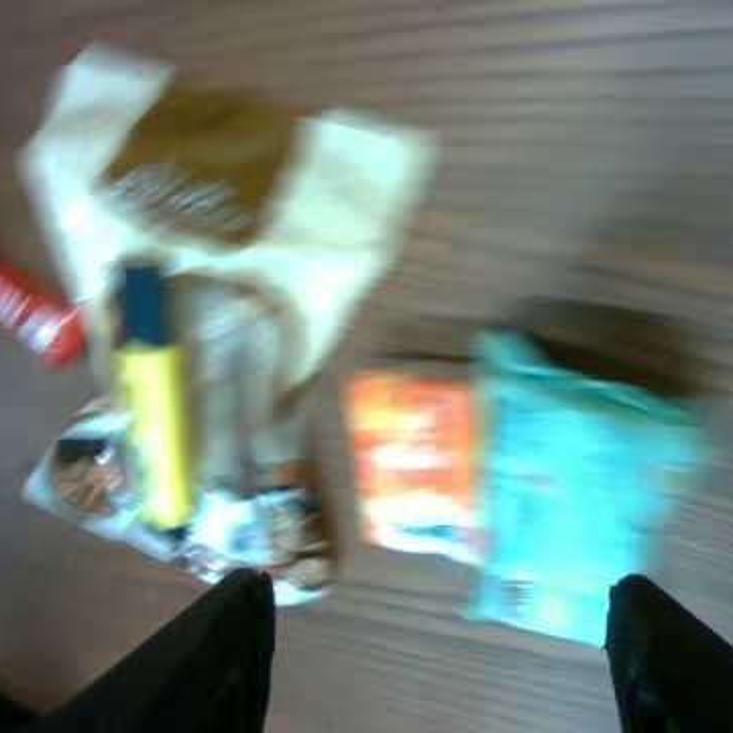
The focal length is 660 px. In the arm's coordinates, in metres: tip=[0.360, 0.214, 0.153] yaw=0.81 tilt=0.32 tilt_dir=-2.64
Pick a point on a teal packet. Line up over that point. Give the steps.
Teal packet: at (595, 450)
Where the gripper would land: (581, 322)
Offset right in the image ≈ 0.011 m
Offset up in the image ≈ -0.035 m
Image right, in the arm's axes = (cos(yaw), sin(yaw)) = (cos(0.81), sin(0.81)) = (0.689, 0.724)
Image up, in the arm's axes = (-sin(yaw), cos(yaw)) = (-0.724, 0.689)
Move = offset right × image right + offset up × image up = 0.011 × (0.689, 0.724) + (-0.035) × (-0.724, 0.689) = (0.033, -0.016) m
Goal = tip + move = (0.360, 0.214) + (0.033, -0.016) = (0.393, 0.198) m
Length of the move = √(0.033² + (-0.016)²) = 0.037 m
Lined up before moving (within 0.02 m)? 0.037 ≥ 0.02, so no
